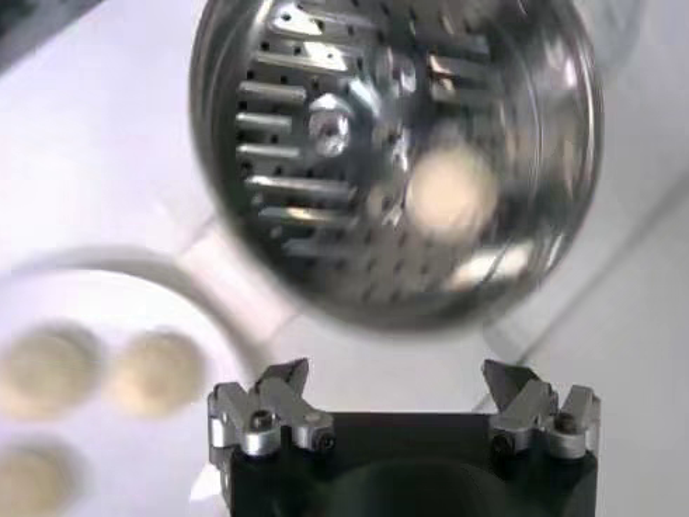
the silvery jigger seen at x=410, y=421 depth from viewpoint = silvery jigger not visible
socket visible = no
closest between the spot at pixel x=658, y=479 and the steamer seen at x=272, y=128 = the steamer seen at x=272, y=128
